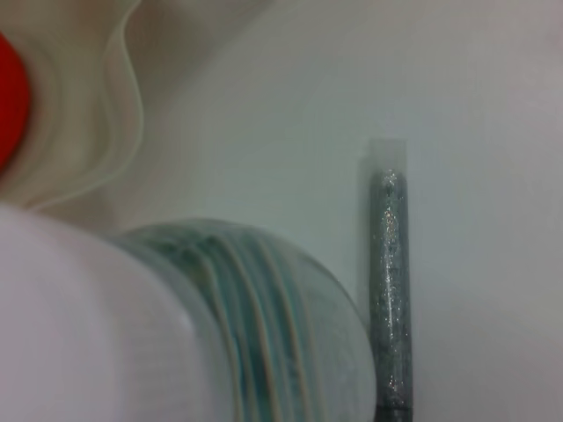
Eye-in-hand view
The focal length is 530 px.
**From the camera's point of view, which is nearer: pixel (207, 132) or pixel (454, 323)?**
Pixel (454, 323).

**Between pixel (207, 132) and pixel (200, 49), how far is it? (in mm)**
40 millimeters.

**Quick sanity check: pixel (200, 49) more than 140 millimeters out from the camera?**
Yes.

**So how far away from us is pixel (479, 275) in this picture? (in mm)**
200 millimeters.

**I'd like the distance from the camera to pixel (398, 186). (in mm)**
212 millimeters.

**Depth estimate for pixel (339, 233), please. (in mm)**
212 millimeters.

